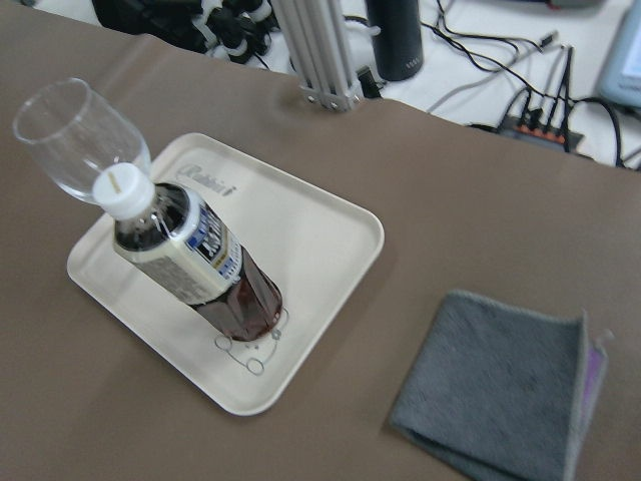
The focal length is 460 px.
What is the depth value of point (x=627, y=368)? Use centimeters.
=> 34.2 cm.
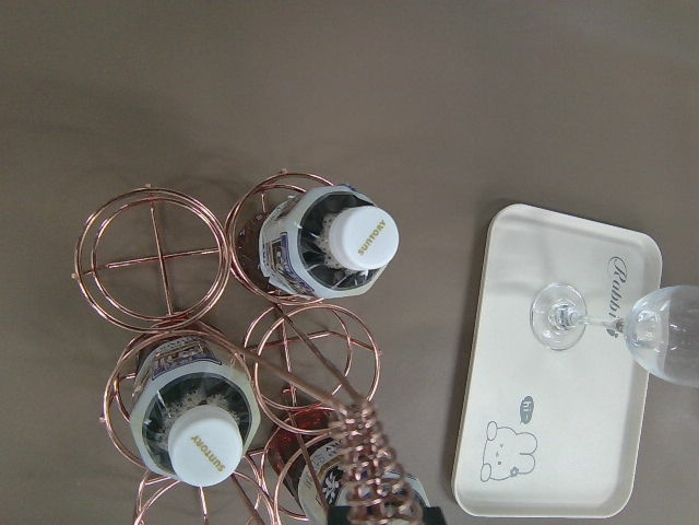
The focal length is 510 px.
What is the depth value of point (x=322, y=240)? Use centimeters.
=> 25.7 cm.
